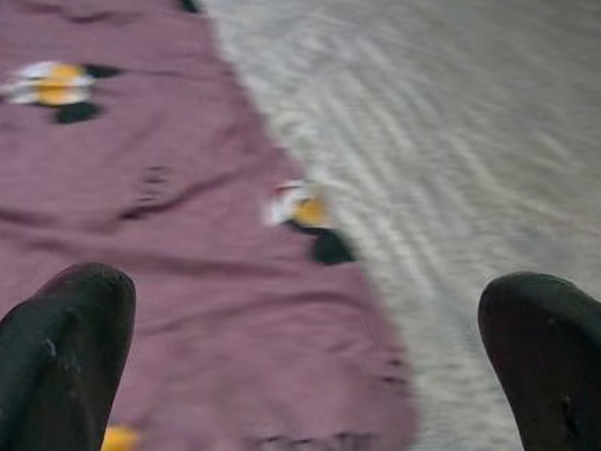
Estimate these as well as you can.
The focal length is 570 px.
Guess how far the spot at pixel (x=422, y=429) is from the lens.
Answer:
42.4cm
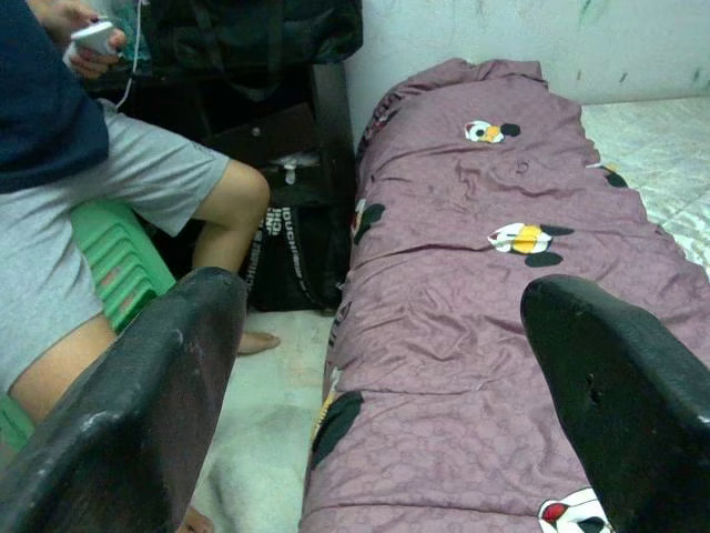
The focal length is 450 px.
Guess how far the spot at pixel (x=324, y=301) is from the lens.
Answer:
125.9cm
